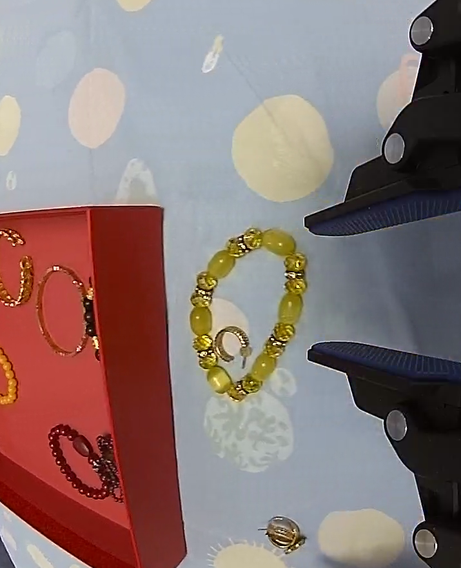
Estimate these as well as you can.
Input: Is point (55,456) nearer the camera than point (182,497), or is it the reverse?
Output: Point (182,497)
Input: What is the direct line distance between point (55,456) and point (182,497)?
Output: Approx. 12.3 cm
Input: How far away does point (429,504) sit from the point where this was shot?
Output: Approx. 7.1 cm
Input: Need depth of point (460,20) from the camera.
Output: Approx. 5.5 cm
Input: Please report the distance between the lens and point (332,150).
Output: Approx. 15.4 cm
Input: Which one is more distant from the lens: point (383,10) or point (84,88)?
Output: Point (84,88)
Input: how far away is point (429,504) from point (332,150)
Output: Approx. 13.2 cm
